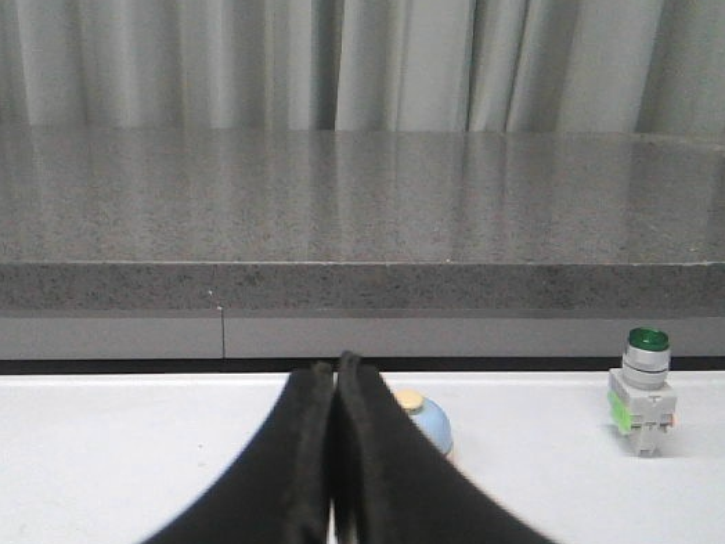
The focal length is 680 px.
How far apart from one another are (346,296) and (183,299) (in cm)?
12.7

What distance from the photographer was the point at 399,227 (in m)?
0.60

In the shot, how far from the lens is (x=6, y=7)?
98.3cm

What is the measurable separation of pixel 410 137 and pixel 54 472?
28.43 inches

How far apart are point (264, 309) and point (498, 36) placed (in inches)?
26.67

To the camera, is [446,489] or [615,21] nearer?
[446,489]

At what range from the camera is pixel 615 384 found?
1.554 feet

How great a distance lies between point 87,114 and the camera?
1062 mm

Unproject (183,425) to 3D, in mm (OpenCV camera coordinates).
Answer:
(-128, 110, 483)

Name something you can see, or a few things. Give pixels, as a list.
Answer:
- bell (428,427)

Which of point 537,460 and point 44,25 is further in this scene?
point 44,25

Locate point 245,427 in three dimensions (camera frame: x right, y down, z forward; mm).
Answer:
(-84, 111, 484)

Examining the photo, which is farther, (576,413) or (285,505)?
(576,413)

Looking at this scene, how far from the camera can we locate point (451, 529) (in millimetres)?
70

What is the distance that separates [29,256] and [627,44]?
0.94m

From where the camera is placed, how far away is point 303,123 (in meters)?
1.05

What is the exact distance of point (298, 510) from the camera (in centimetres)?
7.6

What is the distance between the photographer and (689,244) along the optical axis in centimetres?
56.7
